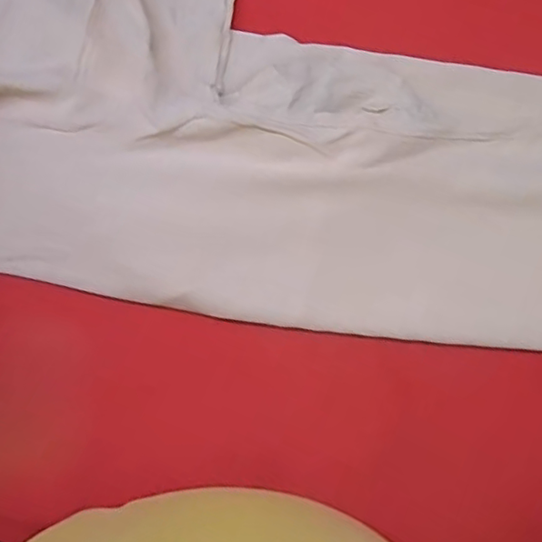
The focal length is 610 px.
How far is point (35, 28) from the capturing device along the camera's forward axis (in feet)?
1.382

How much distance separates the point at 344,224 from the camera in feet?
1.328

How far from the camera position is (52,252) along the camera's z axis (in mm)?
417

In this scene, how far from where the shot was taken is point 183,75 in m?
0.404

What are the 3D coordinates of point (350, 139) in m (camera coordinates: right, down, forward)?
(0.054, -0.090, 0.399)

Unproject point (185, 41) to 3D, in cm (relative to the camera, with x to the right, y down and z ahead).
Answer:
(-6.0, -16.5, 41.7)

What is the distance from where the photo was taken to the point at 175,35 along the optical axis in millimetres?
416

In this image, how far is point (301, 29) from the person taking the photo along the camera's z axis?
1.501ft

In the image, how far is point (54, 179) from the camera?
1.336 feet

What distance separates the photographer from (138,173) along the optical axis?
403 mm

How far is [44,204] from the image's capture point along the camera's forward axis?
16.15 inches

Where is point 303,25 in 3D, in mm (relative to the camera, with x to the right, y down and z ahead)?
(26, -196, 458)
